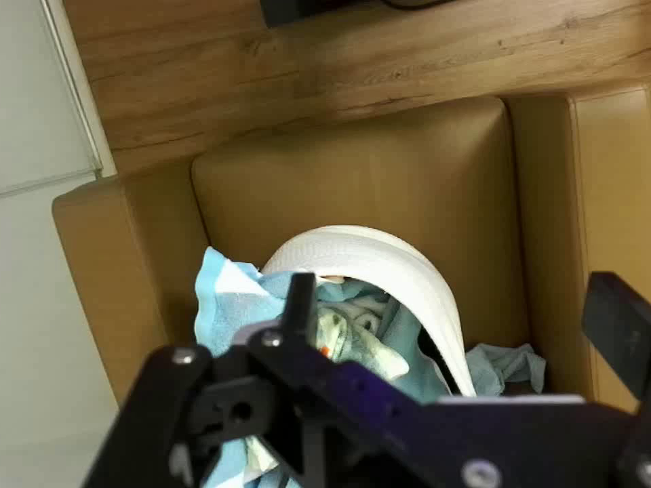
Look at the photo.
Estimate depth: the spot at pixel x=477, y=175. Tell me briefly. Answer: Measured from the camera, the spot at pixel x=477, y=175 is 32.4 inches away.
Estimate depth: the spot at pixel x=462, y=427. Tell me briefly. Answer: Measured from the camera, the spot at pixel x=462, y=427 is 3.1 inches away.
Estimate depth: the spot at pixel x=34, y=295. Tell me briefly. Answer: Measured from the camera, the spot at pixel x=34, y=295 is 50.8 inches away.
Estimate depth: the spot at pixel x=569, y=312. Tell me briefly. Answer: Measured from the camera, the spot at pixel x=569, y=312 is 26.9 inches away.
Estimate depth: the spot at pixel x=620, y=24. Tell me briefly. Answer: Measured from the camera, the spot at pixel x=620, y=24 is 45.9 inches away.
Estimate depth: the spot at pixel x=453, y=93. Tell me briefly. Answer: Measured from the camera, the spot at pixel x=453, y=93 is 48.1 inches away.
